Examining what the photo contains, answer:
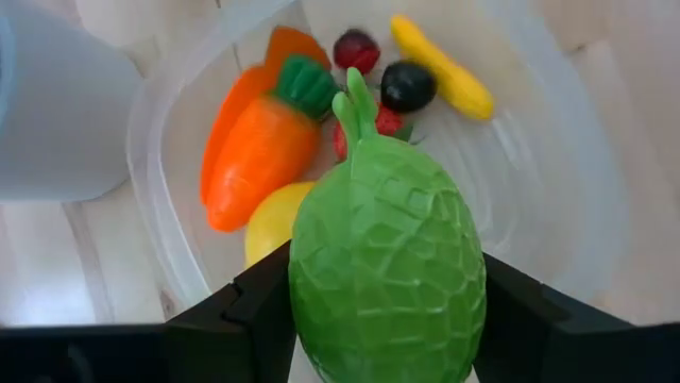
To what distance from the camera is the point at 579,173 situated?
0.20 meters

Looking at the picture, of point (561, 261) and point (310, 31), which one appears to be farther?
point (310, 31)

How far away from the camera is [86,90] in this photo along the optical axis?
17.0 centimetres

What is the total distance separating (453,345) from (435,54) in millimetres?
159

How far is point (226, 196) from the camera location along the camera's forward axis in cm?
17.6

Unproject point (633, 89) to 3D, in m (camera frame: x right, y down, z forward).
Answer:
(0.167, -0.060, 0.195)

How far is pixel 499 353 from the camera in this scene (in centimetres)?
7.4

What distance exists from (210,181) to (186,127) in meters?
0.07

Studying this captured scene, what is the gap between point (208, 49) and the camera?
247 millimetres

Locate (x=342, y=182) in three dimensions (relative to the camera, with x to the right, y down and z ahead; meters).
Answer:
(0.000, -0.003, 0.077)

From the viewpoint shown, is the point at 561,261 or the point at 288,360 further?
the point at 561,261

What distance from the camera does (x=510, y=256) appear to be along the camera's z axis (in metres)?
0.20

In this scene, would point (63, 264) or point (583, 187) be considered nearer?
point (583, 187)

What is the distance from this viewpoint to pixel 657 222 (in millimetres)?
185

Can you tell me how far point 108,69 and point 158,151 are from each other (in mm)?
52

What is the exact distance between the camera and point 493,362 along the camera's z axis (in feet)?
0.25

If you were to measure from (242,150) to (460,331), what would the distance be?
5.47 inches

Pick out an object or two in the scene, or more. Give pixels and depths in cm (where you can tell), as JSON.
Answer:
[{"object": "orange carrot", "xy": [255, 154], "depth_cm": 17.4}, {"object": "yellow lemon", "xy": [270, 217], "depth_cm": 15.6}, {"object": "round clear tupperware", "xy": [159, 182]}]
